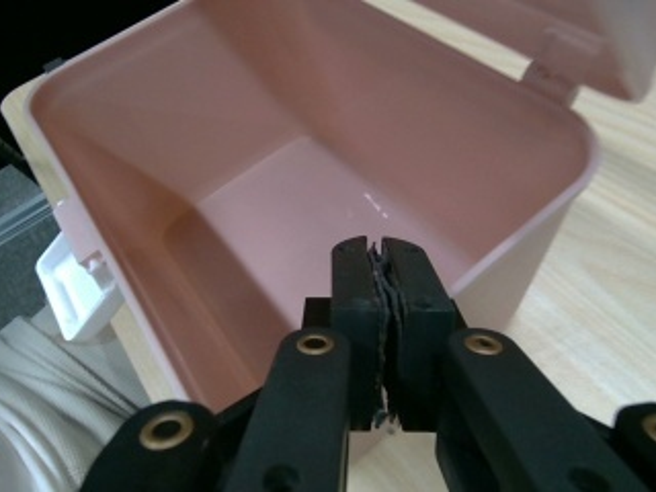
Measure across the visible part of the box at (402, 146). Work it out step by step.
Physical size ~ 19.9 cm
Endpoints: (72, 243), (650, 75)
Apparent size = sqrt((650 - 72)**2 + (243 - 75)**2) = 602 px
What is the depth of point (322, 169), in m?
0.32
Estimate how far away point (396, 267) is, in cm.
9.3
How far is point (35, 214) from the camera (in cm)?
122.1
